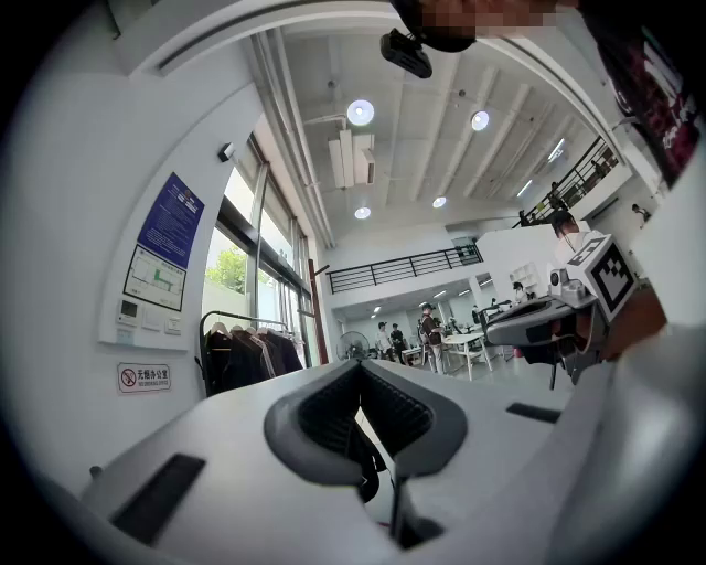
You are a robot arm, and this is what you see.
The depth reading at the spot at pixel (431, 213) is 6.12 m.
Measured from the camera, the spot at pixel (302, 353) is 2.89 m away.
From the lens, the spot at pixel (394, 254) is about 5.83 m away.
